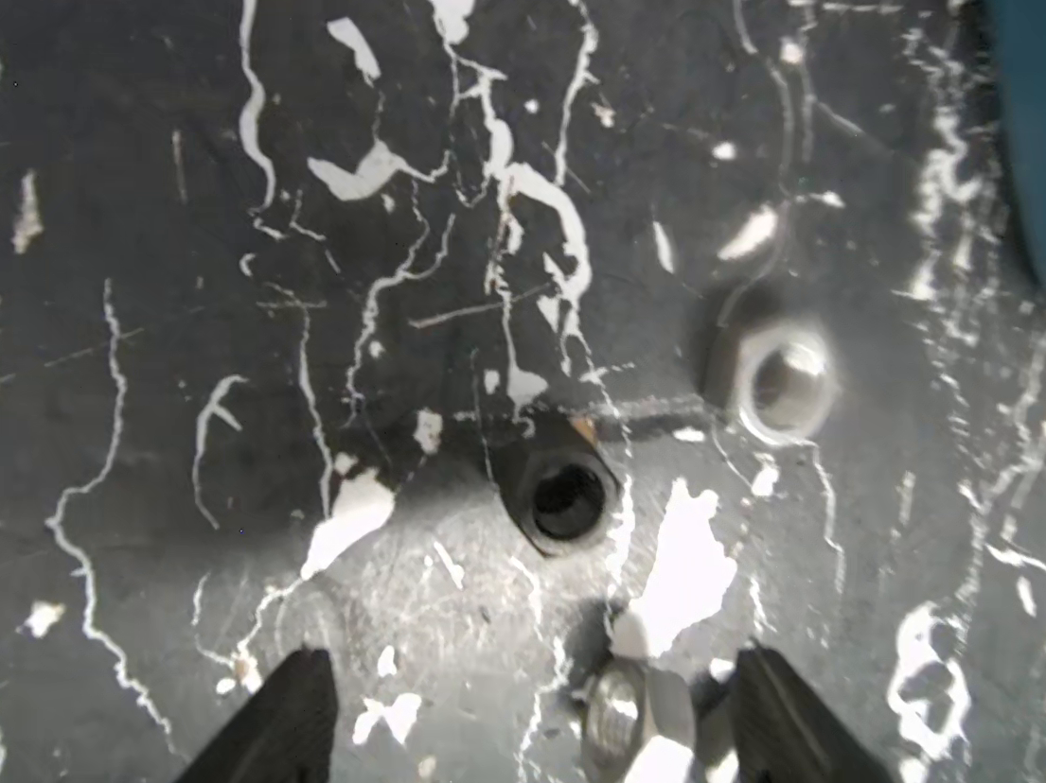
Tell me if the black nut at (555,481) is wider than 50 millimetres.

no

Next, the distance between the silver nut at (637,718) and the black nut at (555,481). Give it in mm.

Estimated: 47 millimetres.

